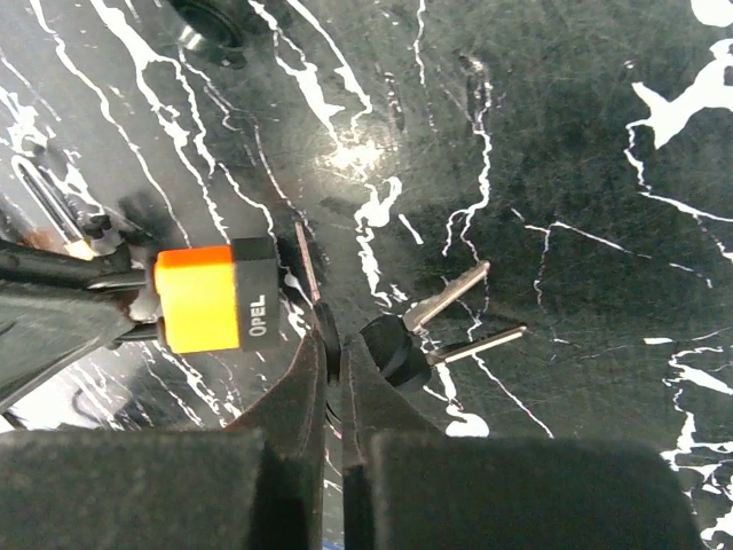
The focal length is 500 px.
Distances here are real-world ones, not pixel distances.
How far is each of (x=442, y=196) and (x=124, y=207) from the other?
156mm

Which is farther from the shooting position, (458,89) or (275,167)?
(275,167)

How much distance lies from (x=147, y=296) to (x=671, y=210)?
0.159 metres

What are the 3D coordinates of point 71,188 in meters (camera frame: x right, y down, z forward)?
(-0.145, -0.042, 0.235)

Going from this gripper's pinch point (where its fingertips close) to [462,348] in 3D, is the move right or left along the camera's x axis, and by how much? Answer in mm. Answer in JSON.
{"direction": "right", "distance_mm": 48}

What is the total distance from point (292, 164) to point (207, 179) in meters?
0.043

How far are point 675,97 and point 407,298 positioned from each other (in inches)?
3.76

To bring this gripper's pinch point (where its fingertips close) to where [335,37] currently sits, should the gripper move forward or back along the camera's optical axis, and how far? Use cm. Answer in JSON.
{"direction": "back", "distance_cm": 2.1}

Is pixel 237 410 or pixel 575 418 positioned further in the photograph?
pixel 237 410

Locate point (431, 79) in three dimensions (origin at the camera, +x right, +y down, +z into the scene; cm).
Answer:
(1.6, -4.8, 12.3)

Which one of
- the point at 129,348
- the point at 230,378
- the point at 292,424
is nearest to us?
the point at 292,424

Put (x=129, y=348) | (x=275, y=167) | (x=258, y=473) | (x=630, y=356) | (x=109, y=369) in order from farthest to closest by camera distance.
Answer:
(x=109, y=369)
(x=129, y=348)
(x=275, y=167)
(x=630, y=356)
(x=258, y=473)

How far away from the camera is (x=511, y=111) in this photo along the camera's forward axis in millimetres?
118

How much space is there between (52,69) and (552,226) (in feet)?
0.633

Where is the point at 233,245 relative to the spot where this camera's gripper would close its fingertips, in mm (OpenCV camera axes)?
(-32, -29, 26)

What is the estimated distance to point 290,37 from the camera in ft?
0.436

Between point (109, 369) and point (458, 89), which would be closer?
point (458, 89)

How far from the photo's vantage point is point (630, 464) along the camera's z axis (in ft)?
0.110

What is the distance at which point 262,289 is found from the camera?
176 mm

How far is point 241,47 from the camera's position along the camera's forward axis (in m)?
0.131

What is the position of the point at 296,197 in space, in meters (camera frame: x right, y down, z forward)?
(-0.024, -0.026, 0.168)

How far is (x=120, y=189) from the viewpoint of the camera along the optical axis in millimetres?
215

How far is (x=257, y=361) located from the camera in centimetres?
25.1

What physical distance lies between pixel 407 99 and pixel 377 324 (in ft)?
0.220

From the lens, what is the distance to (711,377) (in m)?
0.136

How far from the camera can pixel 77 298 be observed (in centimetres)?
15.8

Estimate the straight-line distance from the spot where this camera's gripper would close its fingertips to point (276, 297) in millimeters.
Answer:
37
